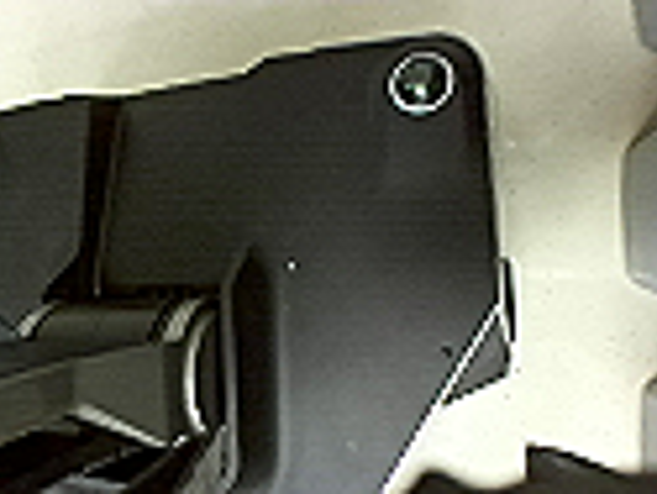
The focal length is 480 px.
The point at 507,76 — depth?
67.1 cm
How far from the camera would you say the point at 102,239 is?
52.3 cm
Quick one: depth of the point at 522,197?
66.0 cm
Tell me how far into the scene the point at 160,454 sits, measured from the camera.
36.0 cm
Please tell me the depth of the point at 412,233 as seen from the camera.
41.8 cm
